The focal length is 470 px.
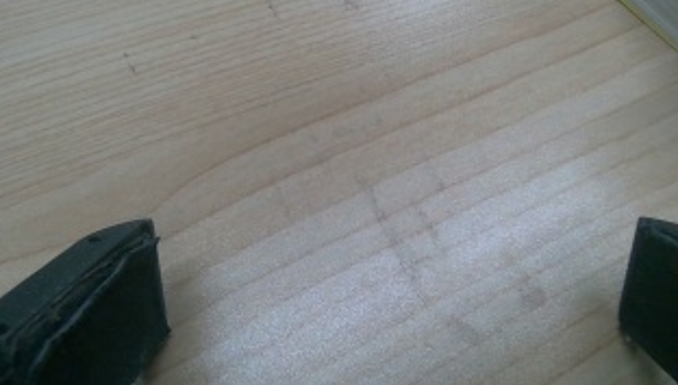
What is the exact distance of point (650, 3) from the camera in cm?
13.0

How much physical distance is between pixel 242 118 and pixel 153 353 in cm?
5.9

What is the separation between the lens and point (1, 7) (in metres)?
0.139

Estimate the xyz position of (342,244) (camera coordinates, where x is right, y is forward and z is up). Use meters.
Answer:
(0.001, 0.104, -0.012)

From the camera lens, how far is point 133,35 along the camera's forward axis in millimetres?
134

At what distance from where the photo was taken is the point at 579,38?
132mm

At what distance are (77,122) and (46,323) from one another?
0.253 ft

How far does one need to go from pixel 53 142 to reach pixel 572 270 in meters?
0.126

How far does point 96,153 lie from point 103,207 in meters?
0.016

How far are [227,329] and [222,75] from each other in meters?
0.067

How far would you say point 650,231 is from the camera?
76 millimetres

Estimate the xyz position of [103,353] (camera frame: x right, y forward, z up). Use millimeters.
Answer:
(-34, 68, -23)

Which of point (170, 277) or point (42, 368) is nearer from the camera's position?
point (42, 368)

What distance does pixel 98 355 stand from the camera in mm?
67

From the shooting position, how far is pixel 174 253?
103 millimetres

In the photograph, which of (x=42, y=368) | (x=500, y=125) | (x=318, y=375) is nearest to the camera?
(x=42, y=368)

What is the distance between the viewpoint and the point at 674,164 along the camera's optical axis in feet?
0.370

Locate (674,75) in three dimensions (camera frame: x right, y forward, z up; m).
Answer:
(0.090, 0.125, 0.031)

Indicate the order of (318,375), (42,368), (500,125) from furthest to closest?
(500,125) → (318,375) → (42,368)

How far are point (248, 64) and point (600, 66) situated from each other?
0.095 m

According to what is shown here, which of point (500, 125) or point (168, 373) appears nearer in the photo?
point (168, 373)

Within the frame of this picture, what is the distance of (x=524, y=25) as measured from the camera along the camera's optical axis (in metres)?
0.134

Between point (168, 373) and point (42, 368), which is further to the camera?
point (168, 373)
